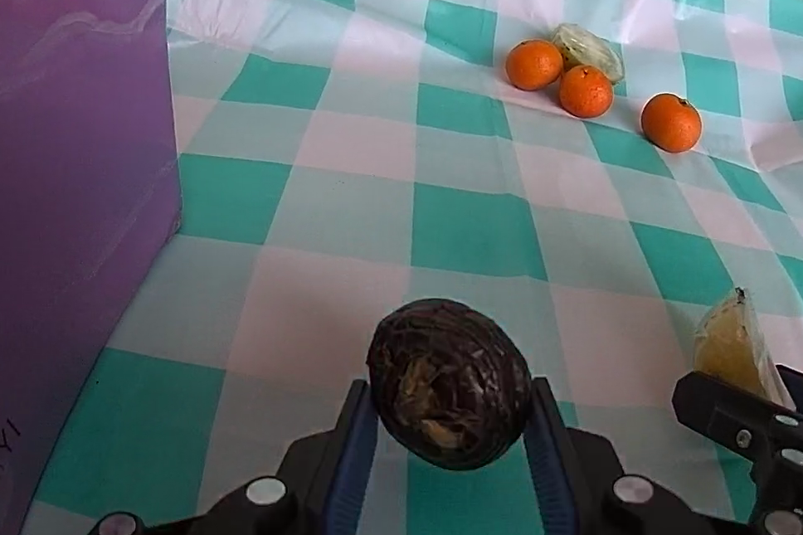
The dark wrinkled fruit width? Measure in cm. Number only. 4.0
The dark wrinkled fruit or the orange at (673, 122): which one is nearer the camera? dark wrinkled fruit
